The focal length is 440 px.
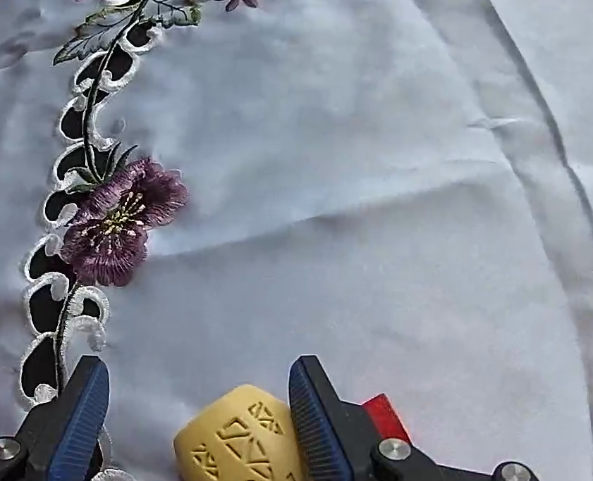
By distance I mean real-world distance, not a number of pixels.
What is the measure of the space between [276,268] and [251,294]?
0.013m

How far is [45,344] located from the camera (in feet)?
0.496

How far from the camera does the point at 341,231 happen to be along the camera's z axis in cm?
16.0

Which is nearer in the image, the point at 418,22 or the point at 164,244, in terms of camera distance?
the point at 164,244

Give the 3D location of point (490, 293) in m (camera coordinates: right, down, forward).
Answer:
(0.071, 0.018, 0.145)

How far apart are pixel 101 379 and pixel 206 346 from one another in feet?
0.159

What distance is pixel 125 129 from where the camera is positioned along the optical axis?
189mm

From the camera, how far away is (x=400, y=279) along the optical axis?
0.151 metres

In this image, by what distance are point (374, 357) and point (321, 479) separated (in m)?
0.056

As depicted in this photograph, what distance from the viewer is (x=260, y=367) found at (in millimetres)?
143

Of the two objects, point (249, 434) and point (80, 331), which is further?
point (80, 331)

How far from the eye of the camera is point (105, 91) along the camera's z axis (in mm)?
200

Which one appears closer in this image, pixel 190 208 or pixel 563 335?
pixel 563 335

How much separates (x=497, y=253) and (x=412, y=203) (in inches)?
1.49

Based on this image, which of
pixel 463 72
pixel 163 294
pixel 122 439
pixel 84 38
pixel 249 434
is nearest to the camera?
pixel 249 434

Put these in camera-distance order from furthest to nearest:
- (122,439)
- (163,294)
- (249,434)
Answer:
(163,294), (122,439), (249,434)

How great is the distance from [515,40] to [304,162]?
0.134m

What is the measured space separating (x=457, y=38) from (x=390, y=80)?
0.160 feet

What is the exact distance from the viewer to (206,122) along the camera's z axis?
0.606 feet

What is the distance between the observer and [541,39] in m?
0.185

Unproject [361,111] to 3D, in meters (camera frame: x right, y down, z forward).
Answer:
(0.029, -0.054, 0.179)

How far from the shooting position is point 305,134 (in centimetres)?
17.7

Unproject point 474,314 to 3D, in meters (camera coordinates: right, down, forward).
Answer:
(0.064, 0.025, 0.143)
